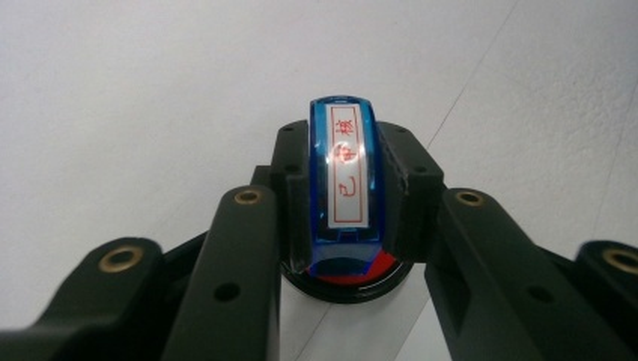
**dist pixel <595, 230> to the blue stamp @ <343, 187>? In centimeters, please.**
15.0 centimeters

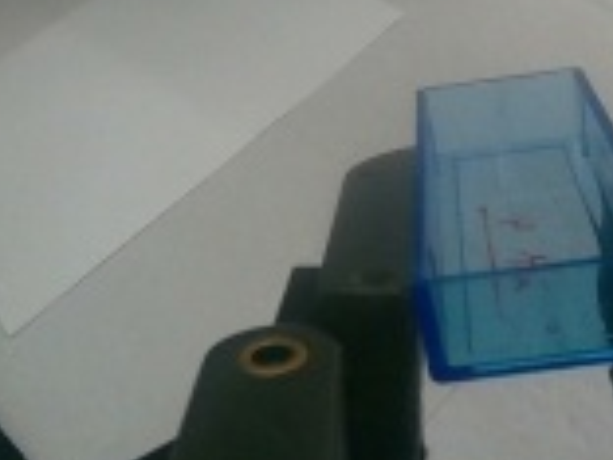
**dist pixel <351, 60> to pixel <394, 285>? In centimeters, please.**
19.6 centimeters

